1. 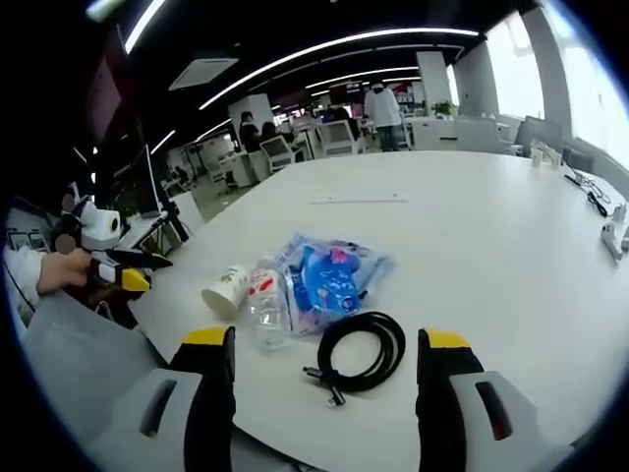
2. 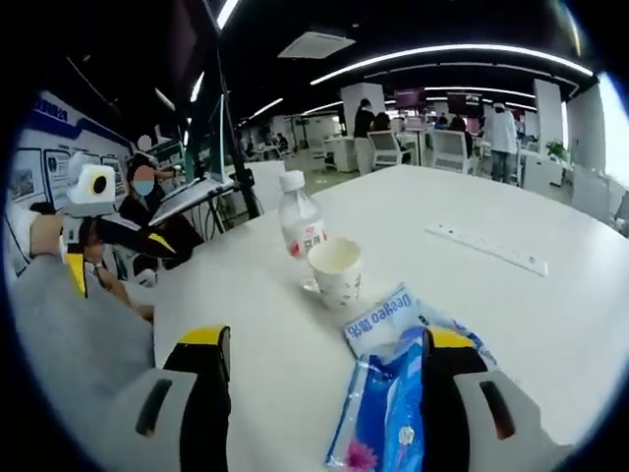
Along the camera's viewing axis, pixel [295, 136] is 208.1 inches out.
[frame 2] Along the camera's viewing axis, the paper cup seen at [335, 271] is 9.0 inches out.
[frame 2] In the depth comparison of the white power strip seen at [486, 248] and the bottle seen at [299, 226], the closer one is the bottle.
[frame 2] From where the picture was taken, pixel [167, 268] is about 17.6 inches away.
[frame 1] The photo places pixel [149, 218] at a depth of 21.7 inches.
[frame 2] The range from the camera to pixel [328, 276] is 9.1 inches.
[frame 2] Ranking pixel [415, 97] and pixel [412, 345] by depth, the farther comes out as pixel [415, 97].
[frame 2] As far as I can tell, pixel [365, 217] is 20.1 inches from the camera.
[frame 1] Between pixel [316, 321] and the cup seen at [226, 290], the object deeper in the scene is the cup seen at [226, 290].
